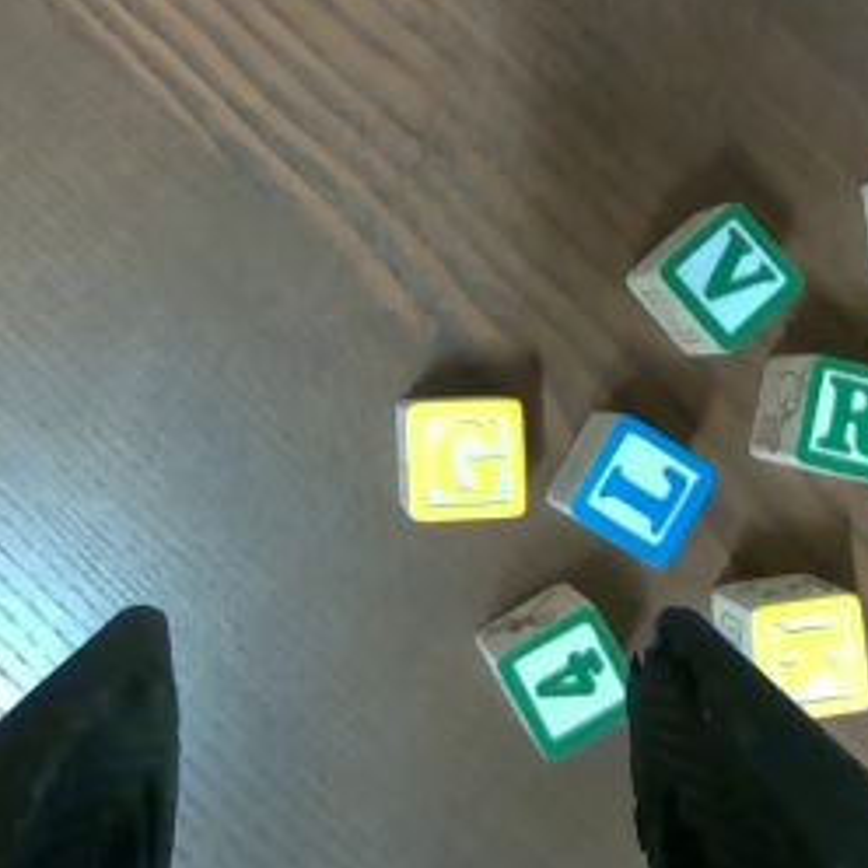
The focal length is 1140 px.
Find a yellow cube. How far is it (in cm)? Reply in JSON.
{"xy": [463, 446], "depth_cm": 29.1}
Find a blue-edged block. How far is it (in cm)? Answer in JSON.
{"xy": [635, 484], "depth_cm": 29.4}
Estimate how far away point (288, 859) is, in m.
0.308
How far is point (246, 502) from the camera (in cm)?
31.4
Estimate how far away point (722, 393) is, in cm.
33.0
